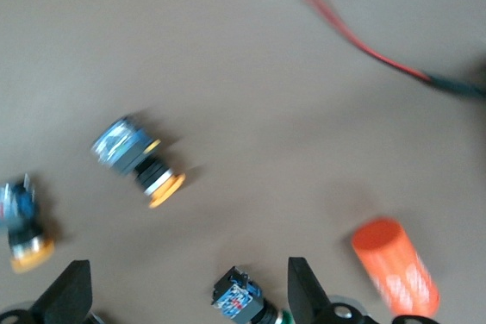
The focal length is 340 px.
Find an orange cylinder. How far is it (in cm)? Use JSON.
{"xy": [383, 247], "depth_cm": 28.3}
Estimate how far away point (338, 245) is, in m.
0.33
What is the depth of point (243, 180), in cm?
31.1
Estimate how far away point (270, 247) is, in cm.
32.9
